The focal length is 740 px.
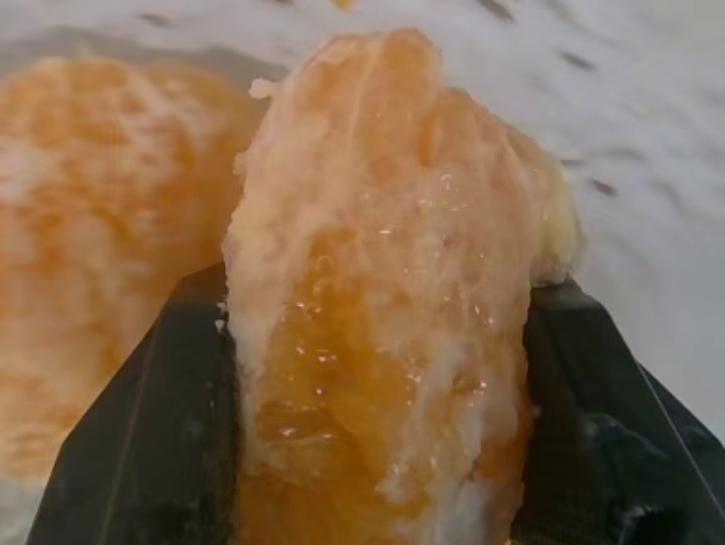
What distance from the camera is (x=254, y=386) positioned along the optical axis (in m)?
0.070

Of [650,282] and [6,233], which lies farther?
[650,282]

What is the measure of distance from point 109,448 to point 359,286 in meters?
0.027

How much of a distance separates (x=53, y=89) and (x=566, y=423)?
0.221 ft

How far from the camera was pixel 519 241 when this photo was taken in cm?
7.9

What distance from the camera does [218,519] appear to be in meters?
0.067

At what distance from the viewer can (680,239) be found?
105 millimetres

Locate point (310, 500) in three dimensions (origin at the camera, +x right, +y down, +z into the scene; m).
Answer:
(-0.005, 0.021, 0.069)

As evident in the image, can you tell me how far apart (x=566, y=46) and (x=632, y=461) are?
0.182ft

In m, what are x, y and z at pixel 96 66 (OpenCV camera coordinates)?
(-0.033, -0.025, 0.087)

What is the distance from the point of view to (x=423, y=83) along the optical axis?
0.079 m

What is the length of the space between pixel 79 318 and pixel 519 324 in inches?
1.87

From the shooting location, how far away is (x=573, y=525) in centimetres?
6.9

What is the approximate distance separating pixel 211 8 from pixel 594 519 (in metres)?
0.072

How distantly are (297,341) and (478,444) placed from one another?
20 mm

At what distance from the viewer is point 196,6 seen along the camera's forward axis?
92 mm

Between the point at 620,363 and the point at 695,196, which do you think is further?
the point at 695,196

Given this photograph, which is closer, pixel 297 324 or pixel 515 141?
pixel 297 324

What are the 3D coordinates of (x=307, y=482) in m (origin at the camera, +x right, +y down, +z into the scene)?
(-0.005, 0.019, 0.069)

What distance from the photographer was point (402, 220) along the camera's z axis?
6.8cm

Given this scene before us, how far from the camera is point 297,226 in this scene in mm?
69
